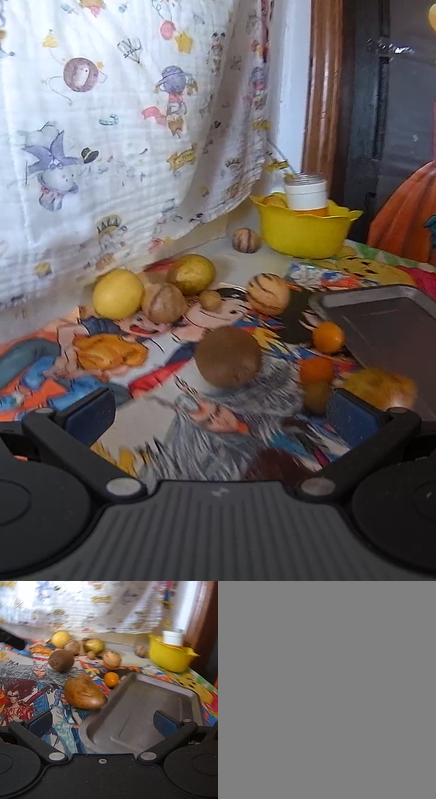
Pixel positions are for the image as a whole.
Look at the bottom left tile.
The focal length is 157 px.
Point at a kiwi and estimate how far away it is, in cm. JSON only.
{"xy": [61, 660], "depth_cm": 32.8}
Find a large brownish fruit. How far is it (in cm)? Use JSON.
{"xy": [84, 693], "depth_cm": 23.2}
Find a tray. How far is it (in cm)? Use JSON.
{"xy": [143, 705], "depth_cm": 30.9}
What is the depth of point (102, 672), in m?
0.41
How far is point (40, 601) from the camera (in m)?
0.39
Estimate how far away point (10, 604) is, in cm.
36.4
